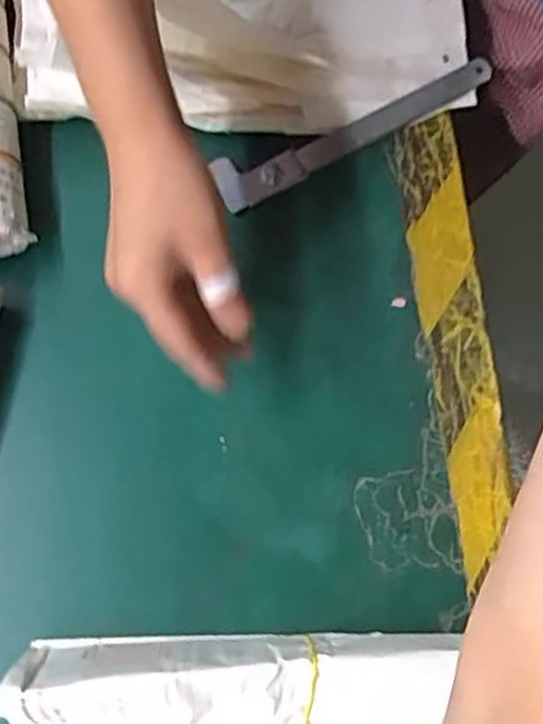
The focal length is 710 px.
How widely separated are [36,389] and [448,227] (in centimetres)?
29.4

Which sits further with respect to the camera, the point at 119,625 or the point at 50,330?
the point at 50,330

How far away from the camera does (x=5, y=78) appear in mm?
487

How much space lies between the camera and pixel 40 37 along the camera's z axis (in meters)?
0.493

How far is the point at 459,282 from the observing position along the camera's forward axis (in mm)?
479

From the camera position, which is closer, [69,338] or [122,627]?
[122,627]

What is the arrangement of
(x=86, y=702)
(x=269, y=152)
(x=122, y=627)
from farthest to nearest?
(x=269, y=152)
(x=122, y=627)
(x=86, y=702)

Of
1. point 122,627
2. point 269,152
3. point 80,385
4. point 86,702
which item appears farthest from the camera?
point 269,152

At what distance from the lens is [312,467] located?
44.2 cm

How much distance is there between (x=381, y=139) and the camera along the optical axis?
1.672 ft

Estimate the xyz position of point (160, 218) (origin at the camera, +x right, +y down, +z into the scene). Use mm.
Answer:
(-54, -68, 347)

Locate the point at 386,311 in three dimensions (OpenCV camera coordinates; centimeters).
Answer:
(7.5, -3.2, 47.5)

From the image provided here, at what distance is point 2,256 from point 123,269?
0.156 m

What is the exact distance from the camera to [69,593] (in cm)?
40.9

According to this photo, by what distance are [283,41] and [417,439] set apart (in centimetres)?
28.8

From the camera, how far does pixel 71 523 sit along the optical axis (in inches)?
16.73

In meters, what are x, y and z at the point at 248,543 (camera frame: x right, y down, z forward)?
(-0.014, 0.112, 0.426)

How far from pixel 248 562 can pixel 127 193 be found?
0.731ft

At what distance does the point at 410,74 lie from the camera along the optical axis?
51.9 centimetres

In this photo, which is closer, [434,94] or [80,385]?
[80,385]

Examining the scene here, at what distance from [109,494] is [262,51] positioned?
31.9 centimetres

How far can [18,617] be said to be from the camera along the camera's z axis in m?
0.400

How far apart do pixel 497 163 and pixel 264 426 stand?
384 mm
